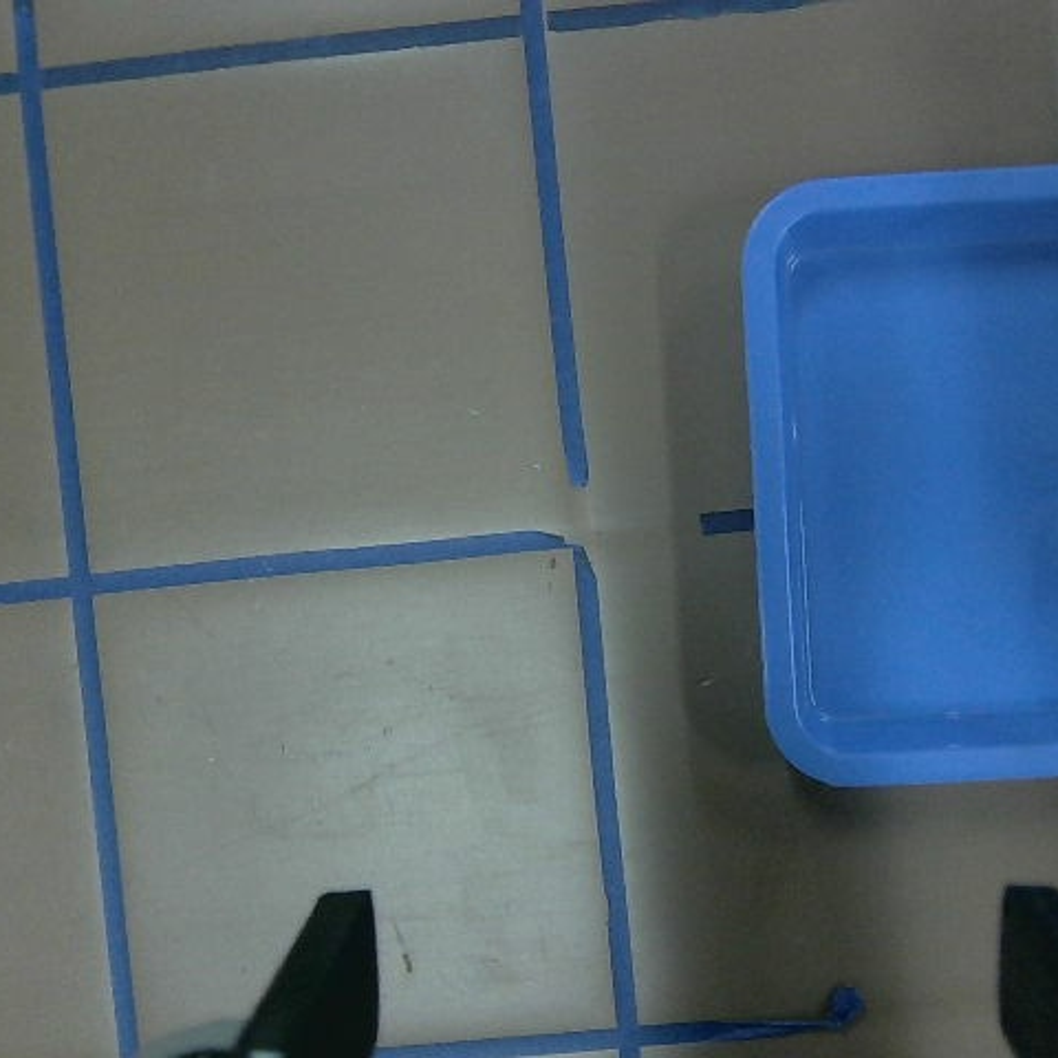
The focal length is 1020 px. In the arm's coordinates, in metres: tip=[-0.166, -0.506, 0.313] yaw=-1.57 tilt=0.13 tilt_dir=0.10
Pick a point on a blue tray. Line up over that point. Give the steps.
Blue tray: at (977, 342)
Where the gripper would land: (657, 668)
Error right in the picture ≈ 0.151 m
Error up in the picture ≈ 0.149 m
Picture right, in the arm's axes = (cos(yaw), sin(yaw)) = (cos(-1.57), sin(-1.57)) = (0.001, -1.000)
Picture up, in the arm's axes = (-sin(yaw), cos(yaw)) = (1.000, 0.001)
Move = error right × picture right + error up × picture up = 0.151 × (0.001, -1.000) + 0.149 × (1.000, 0.001) = (0.149, -0.151) m
Goal = tip + move = (-0.166, -0.506) + (0.149, -0.151) = (-0.017, -0.657) m
Distance to move = √(0.149² + (-0.151)²) = 0.212 m
Already lined up (within 0.02 m)? 0.212 ≥ 0.02, so no
